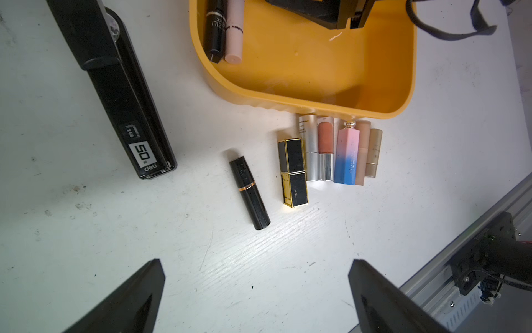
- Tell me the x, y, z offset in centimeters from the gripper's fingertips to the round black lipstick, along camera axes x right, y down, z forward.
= (-1.5, -2.2, 10.7)
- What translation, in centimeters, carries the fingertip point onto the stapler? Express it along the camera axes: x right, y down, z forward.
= (-10.6, -9.5, 4.7)
